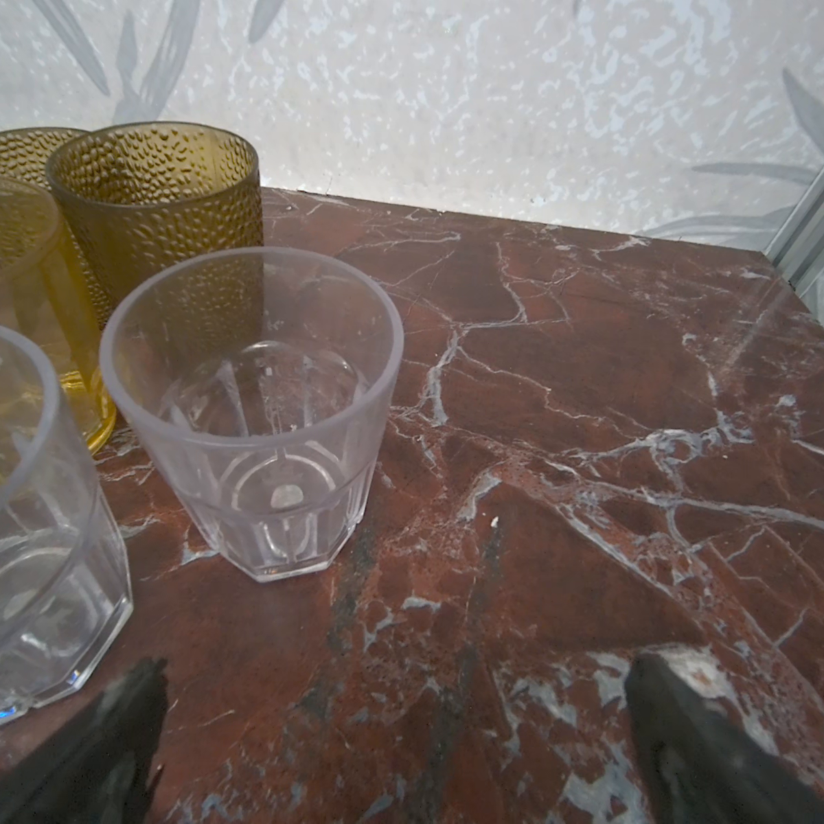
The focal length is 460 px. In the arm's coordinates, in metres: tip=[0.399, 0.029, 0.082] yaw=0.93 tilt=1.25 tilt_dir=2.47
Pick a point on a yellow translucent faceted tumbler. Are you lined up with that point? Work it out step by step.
Yellow translucent faceted tumbler: at (12, 152)
Where the gripper would land if lowered vertically: (376, 761)
Gap right in the image ≈ -0.193 m
Gap up in the image ≈ 0.218 m
Image right, in the arm's axes = (cos(yaw), sin(yaw)) = (cos(0.93), sin(0.93)) = (0.598, 0.802)
Image up, in the arm's axes = (-sin(yaw), cos(yaw)) = (-0.802, 0.598)
Move = gap right · image right + gap up · image up = -0.193 · (0.598, 0.802) + 0.218 · (-0.802, 0.598) = (-0.290, -0.024) m
Target = tip + move = (0.399, 0.029) + (-0.290, -0.024) = (0.109, 0.005) m
Distance to move = √((-0.290)² + (-0.024)²) = 0.291 m
Lined up (within 0.02 m)? 0.291 ≥ 0.02, so no
